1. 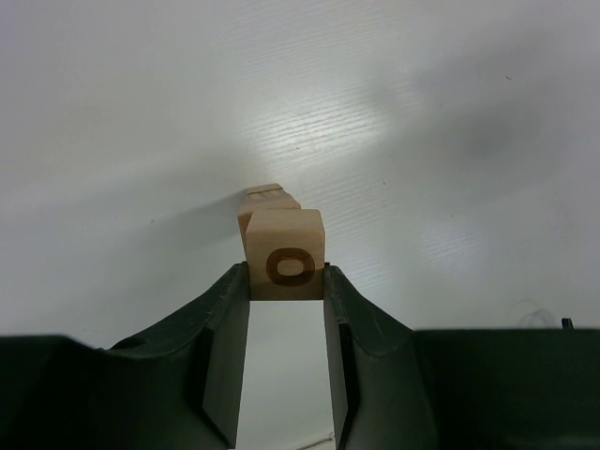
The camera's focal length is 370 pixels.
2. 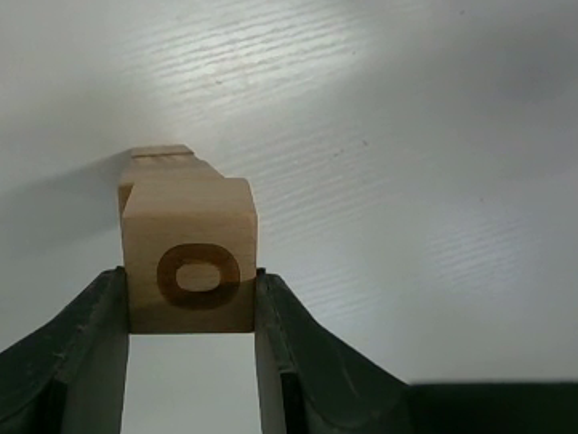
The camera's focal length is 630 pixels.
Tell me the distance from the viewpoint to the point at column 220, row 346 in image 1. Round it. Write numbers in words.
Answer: Nine centimetres.
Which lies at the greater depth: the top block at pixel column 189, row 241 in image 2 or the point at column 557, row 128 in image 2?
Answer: The point at column 557, row 128 in image 2.
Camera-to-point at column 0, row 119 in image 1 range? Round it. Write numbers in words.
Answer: Thirty centimetres.
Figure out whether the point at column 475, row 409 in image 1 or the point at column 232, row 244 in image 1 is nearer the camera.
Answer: The point at column 475, row 409 in image 1.
